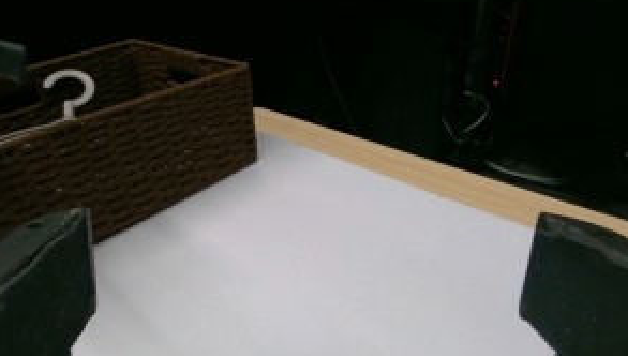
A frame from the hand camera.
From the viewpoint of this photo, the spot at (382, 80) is 64.0 inches away.
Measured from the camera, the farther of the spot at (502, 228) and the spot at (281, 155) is the spot at (281, 155).
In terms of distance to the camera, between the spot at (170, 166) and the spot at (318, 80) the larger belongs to the spot at (318, 80).
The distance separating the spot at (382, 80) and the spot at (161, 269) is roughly 52.7 inches.
